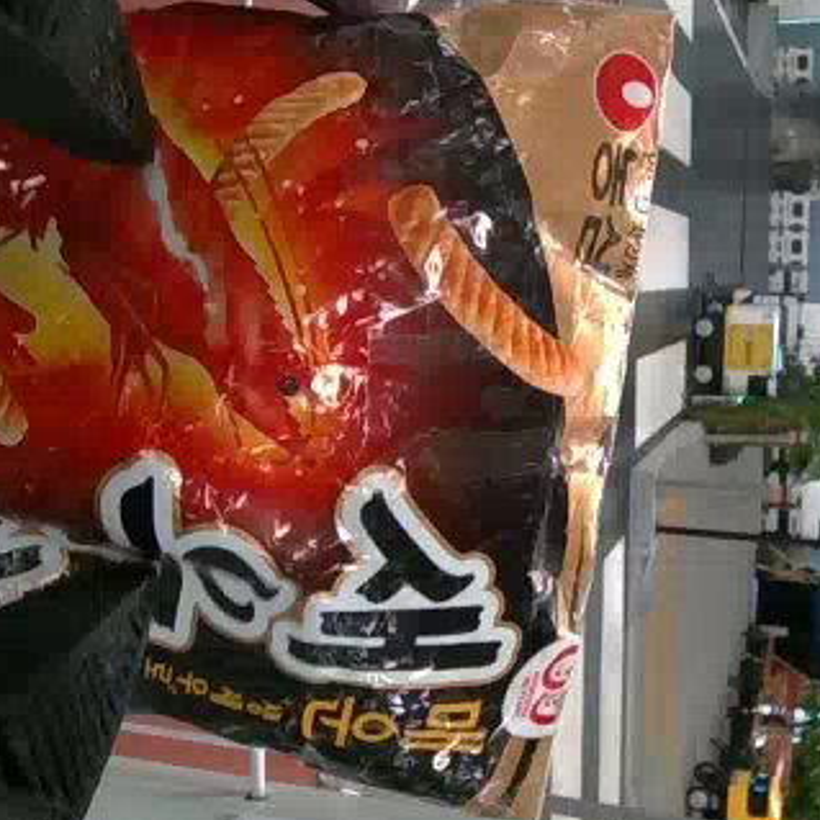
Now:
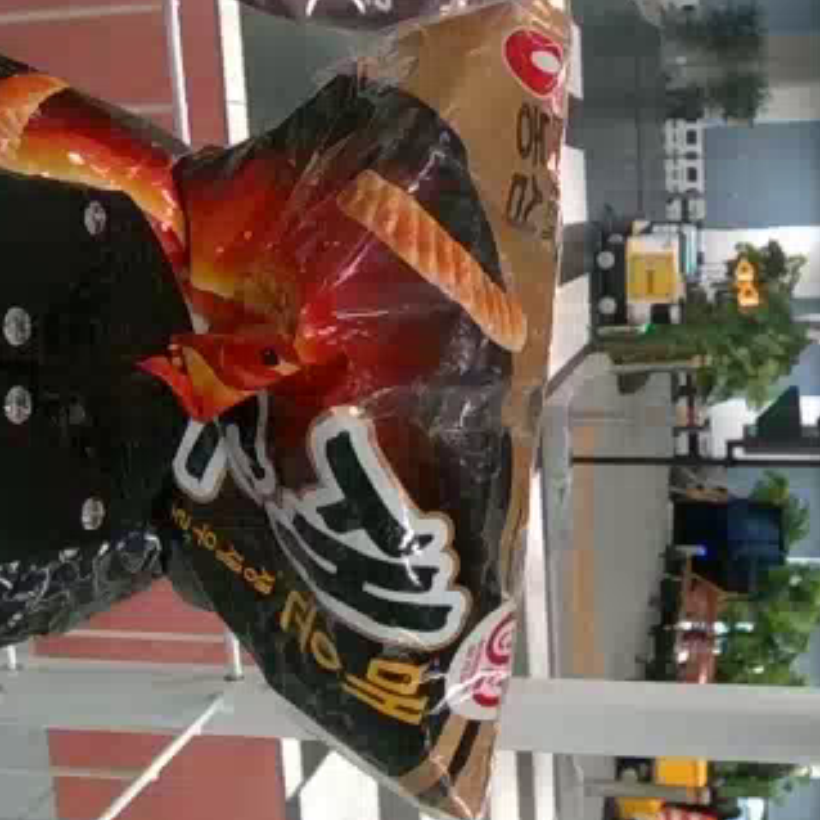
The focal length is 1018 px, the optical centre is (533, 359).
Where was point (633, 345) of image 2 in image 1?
[727, 416]
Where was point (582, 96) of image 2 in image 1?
[689, 163]
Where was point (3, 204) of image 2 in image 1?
moved
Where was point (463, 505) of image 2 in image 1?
moved
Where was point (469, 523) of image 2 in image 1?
moved
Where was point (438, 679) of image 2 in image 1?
moved
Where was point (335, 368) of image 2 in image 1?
moved
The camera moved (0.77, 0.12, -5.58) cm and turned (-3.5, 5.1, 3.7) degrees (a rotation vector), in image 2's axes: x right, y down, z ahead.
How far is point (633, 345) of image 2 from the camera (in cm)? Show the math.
Match in image 1: (727, 416)
Lens distortion: small
Corrected for the turn = (727, 416) rotated by (3.5, -5.1, -3.7) degrees = (635, 344)
Parallax in x = 635 - 633 = 2 px, too small to triangulate
Estimated depth: about 739.8 cm
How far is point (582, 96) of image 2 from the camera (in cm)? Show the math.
Match in image 1: (689, 163)
Lens distortion: small
Corrected for the turn = (689, 163) rotated by (3.5, -5.1, -3.7) degrees = (584, 93)
Parallax in y = 93 - 96 = -3 px, too small to triangulate
Estimated depth: about 656.4 cm
